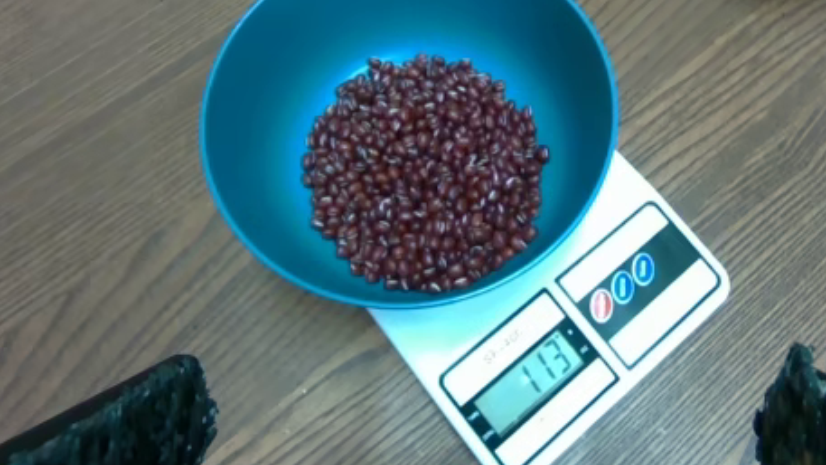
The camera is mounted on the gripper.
1. What's the display at (537, 373)'s width, in metres?
The display at (537, 373): about 0.020 m.
2. How far into the scene is the display at (537, 373), counting from the camera, in metres?
About 0.276 m from the camera.
3. Determine the length of the display at (537, 373). Measure in metres.
About 0.052 m, I think.
